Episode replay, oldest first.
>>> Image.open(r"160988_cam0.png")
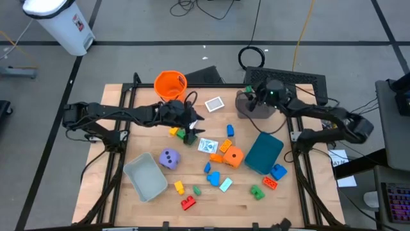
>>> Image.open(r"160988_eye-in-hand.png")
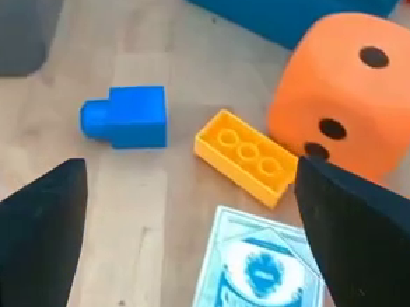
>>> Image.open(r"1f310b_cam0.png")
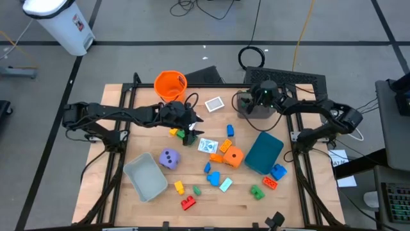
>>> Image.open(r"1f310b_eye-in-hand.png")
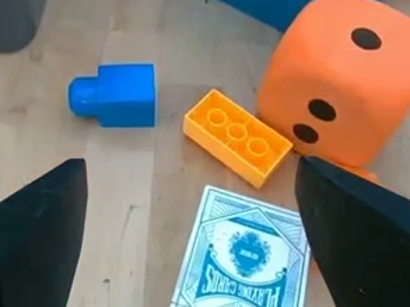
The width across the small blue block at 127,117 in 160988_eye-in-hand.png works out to 59 millimeters.
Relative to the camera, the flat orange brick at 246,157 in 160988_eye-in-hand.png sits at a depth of 298 millimeters.
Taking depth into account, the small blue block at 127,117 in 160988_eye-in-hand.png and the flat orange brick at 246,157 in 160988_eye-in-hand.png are 83 millimeters apart.
